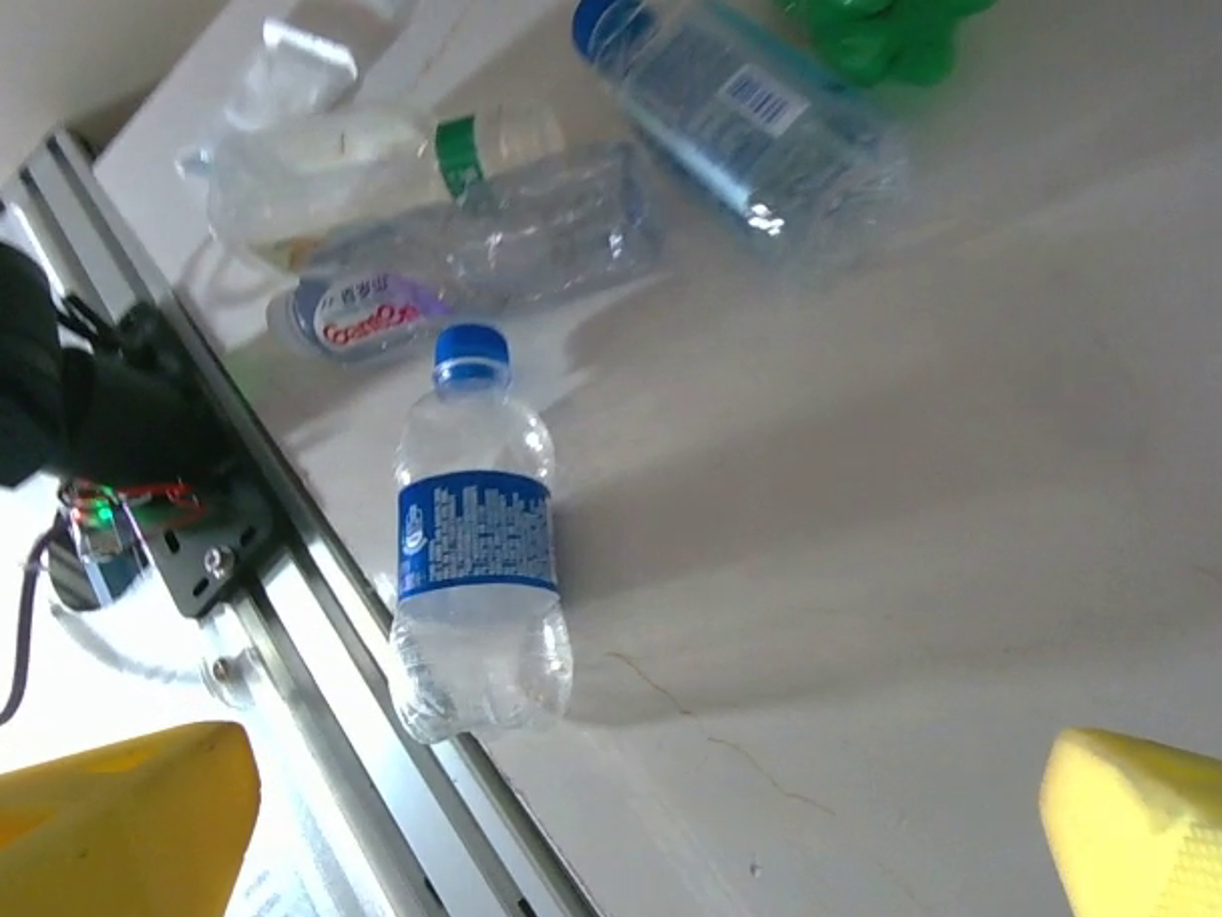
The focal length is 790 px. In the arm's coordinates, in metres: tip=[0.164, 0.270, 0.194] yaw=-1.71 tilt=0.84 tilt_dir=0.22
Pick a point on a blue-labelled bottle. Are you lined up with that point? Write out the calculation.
Blue-labelled bottle: at (477, 545)
Going straight down, the gripper lands at: (849, 743)
Offset right in the image ≈ -0.112 m
Offset up in the image ≈ 0.063 m
Image right, in the arm's axes = (cos(yaw), sin(yaw)) = (cos(-1.71), sin(-1.71)) = (-0.139, -0.990)
Image up, in the arm's axes = (-sin(yaw), cos(yaw)) = (0.990, -0.139)
Move = offset right × image right + offset up × image up = -0.112 × (-0.139, -0.990) + 0.063 × (0.990, -0.139) = (0.078, 0.102) m
Target = tip + move = (0.164, 0.270) + (0.078, 0.102) = (0.242, 0.372) m
Distance to move = √(0.078² + 0.102²) = 0.128 m
Lined up (within 0.02 m)? 0.128 ≥ 0.02, so no
